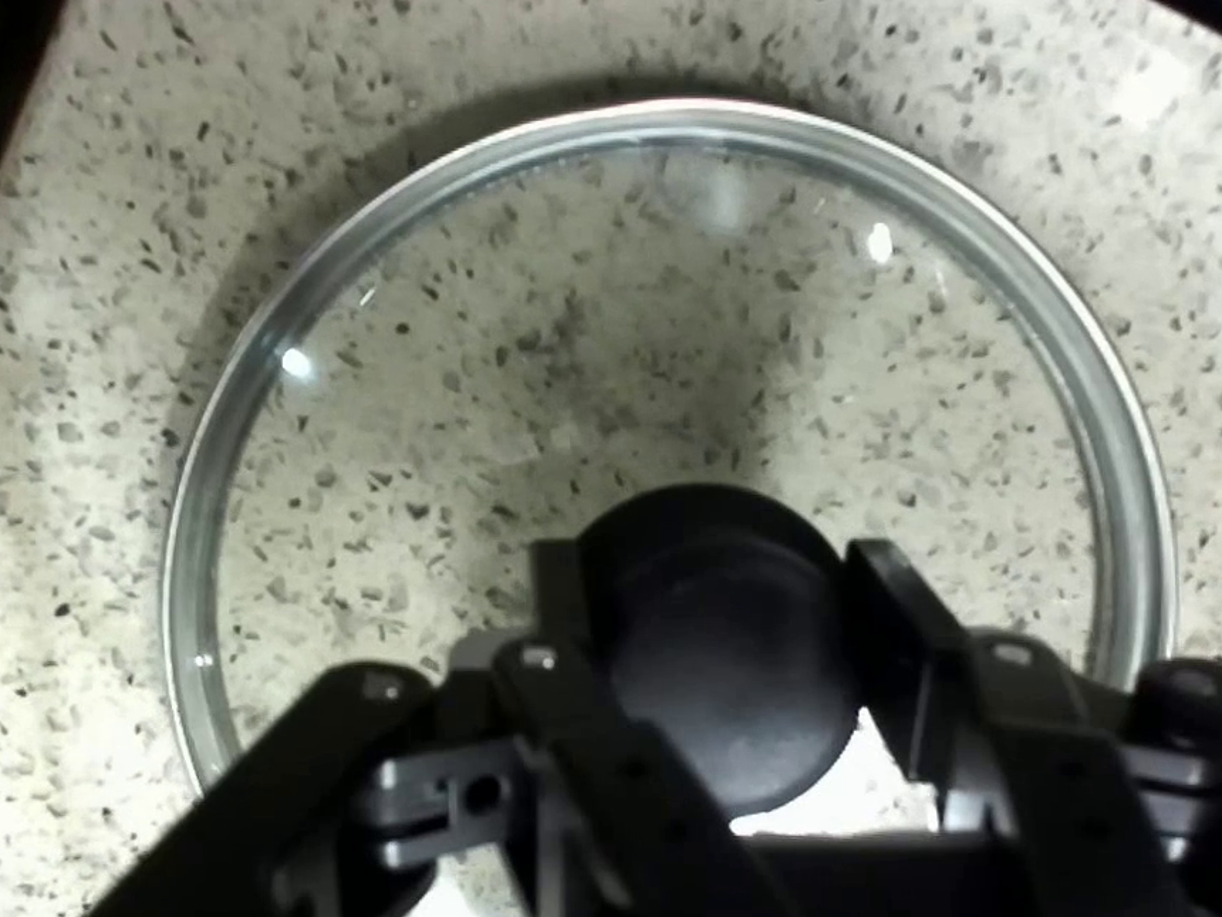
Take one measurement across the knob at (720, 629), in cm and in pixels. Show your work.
Actual size: about 5.2 cm
Edges: (692, 485), (756, 812)
Size in the image = sqrt((756 - 692)^2 + (812 - 485)^2) = 333 px
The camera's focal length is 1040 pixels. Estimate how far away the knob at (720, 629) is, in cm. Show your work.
Distance from the camera = focal length * actual size / size in the image = 1040 * 5.2 / 333 = 16.2 cm
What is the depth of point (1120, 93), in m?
0.202
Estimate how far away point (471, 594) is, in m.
0.206
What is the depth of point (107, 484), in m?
0.200
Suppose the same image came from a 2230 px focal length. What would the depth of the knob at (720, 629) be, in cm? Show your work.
Distance from the camera = focal length * actual size / size in the image = 2230 * 5.2 / 333 = 34.8 cm
